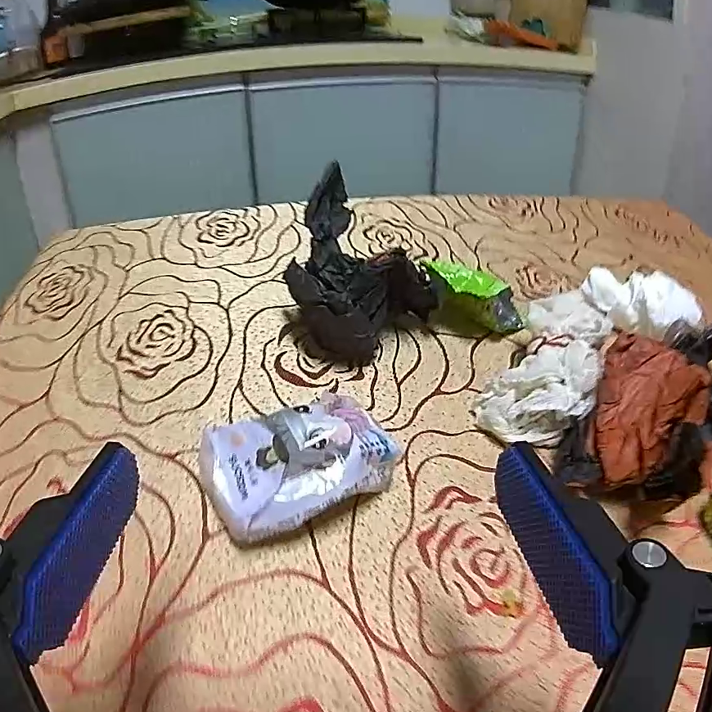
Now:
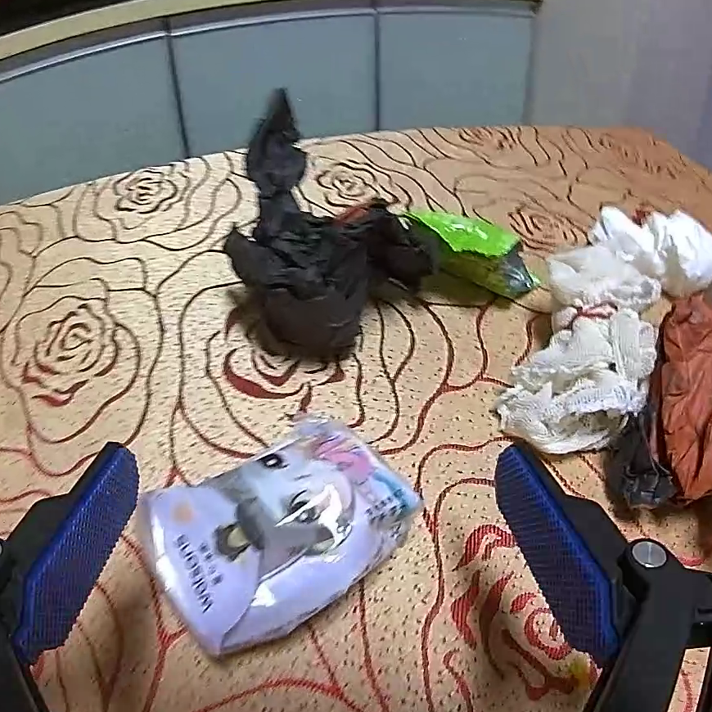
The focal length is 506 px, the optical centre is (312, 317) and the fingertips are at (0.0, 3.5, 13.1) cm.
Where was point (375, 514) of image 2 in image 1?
[365, 450]
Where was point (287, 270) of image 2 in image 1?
[328, 292]
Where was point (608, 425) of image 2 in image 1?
[557, 427]
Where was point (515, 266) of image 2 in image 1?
[509, 310]
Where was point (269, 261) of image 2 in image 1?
[315, 285]
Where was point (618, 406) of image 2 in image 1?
[561, 409]
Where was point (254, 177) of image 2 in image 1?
[310, 225]
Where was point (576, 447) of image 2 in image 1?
[530, 440]
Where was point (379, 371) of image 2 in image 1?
[390, 376]
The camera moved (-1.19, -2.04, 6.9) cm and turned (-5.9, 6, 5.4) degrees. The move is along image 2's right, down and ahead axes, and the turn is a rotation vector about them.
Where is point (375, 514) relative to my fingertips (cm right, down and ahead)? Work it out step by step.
Same point in image 1: (365, 450)
Lens distortion: small
Without the rotation = (365, 450) rotated by (5.9, -6, -5.4) degrees = (321, 392)
Disparity in y = 392 - 514 = -122 px
Pixels from centre = 392 - 317 = 75 px
Depth = (focal length * move down - pixels from centre * move ahead) / disparity = (506 * (-2.04) - 75 * 6.9) / (-122) = (-1032.24 - 517.5) / (-122) = -1549.74 / (-122) = 12.7 cm
Right of the camera ~ 1.7 cm
Down from the camera ~ 5.3 cm
From the fingertips = (right, down, depth) - fingertips = (1.7, 5.3, 12.7) - (0.0, 3.5, 13.1) = (1.7, 1.8, -0.4) cm
Between the fingers? maybe
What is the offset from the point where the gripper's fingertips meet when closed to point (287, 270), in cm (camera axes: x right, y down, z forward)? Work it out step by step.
Same point in image 1: (328, 292)
Lens distortion: small
Without the rotation = (328, 292) rotated by (5.9, -6, -5.4) degrees = (270, 240)
Disparity in y = 240 - 270 = -30 px
Pixels from centre = 240 - 317 = -77 px
Depth = (focal length * move down - pixels from centre * move ahead) / disparity = (506 * (-2.04) - (-77) * 6.9) / (-30) = (-1032.24 - (-531.3)) / (-30) = -500.94 / (-30) = 16.7 cm
Right of the camera = (x - centre x) * depth / focal length = (287 - 312) * 16.7 / 506 = -0.8 cm
Down from the camera = (y - centre y) * depth / focal length = (270 - 317) * 16.7 / 506 = -1.6 cm
From the fingertips = (right, down, depth) - fingertips = (-0.8, -1.6, 16.7) - (0.0, 3.5, 13.1) = (-0.8, -5.1, 3.6) cm
Between the fingers? no
